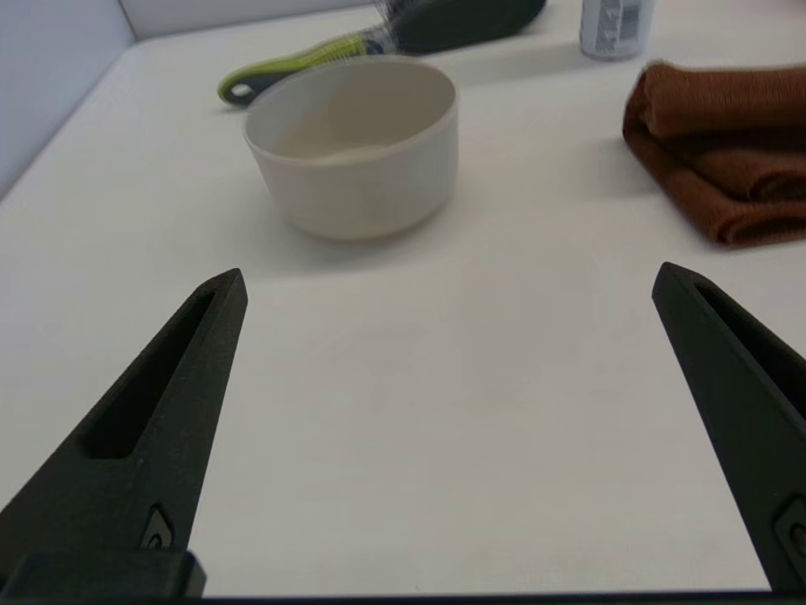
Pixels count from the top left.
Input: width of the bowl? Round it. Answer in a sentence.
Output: It's about 10 cm across.
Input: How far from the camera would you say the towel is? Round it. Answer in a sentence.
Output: Its depth is about 27 cm.
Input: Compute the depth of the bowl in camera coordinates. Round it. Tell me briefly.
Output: Roughly 35 cm.
